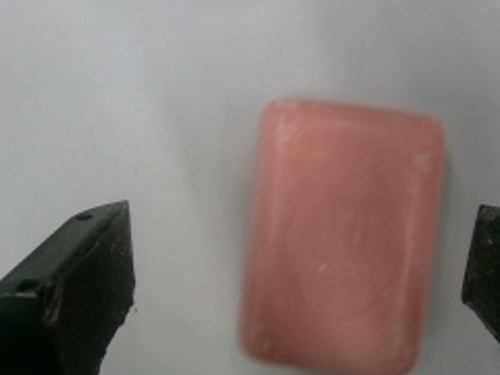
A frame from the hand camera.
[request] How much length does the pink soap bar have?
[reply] 7.5 cm
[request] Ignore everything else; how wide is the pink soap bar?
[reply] 5.1 cm
